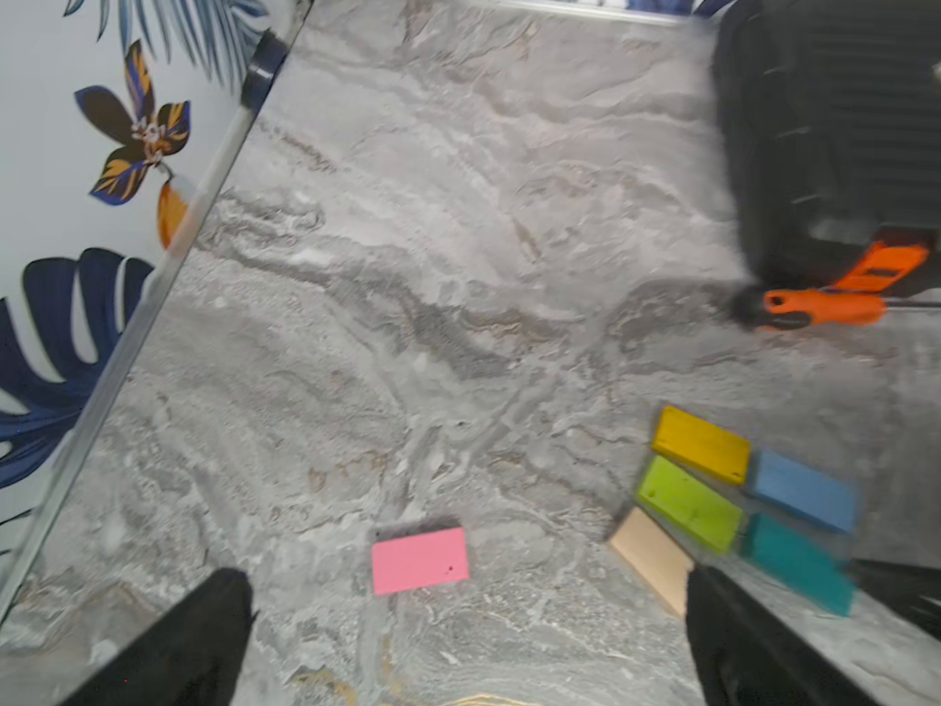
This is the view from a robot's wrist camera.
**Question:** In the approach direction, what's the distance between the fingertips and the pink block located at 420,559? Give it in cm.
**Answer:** 14.0 centimeters

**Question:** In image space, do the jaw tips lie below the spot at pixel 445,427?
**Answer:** yes

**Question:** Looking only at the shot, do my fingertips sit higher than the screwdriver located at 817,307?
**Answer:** no

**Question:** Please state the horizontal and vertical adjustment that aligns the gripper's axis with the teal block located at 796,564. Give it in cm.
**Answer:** 20.9 centimeters right; 16.7 centimeters down

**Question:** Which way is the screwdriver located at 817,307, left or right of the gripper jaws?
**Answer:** right

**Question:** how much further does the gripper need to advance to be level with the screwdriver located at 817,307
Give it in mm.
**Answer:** 261 millimeters

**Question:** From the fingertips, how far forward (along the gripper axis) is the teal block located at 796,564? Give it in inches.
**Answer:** 5.4 inches

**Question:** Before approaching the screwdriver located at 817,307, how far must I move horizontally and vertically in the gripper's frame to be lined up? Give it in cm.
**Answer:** 26.8 centimeters right; 5.4 centimeters down

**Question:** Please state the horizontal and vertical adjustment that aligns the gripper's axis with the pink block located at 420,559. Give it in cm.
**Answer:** 3.1 centimeters left; 16.5 centimeters down

